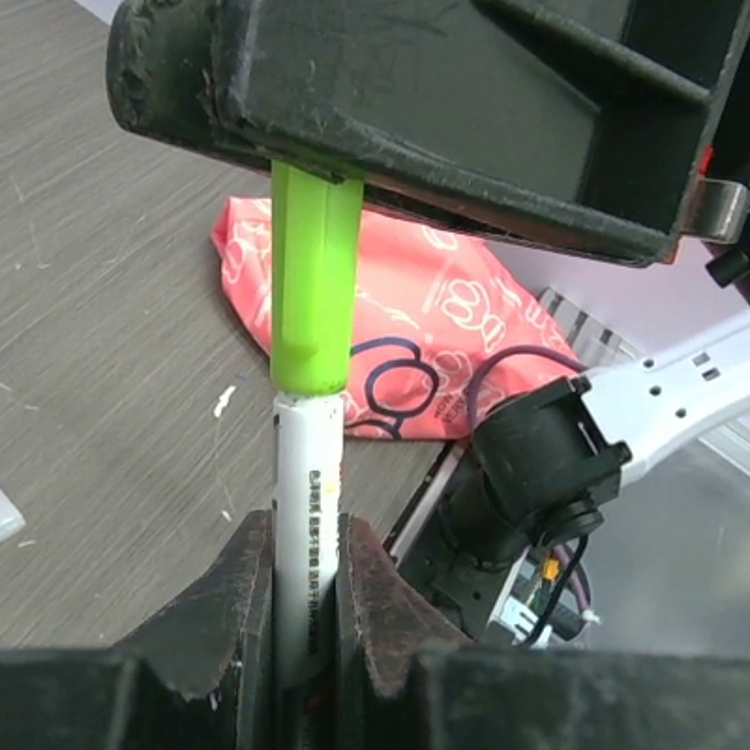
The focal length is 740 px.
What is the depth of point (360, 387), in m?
0.52
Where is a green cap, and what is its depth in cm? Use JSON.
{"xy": [315, 210], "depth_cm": 8.9}
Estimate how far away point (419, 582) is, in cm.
49.8
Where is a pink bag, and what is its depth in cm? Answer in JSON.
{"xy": [441, 304], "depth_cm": 57.3}
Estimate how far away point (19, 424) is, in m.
0.47
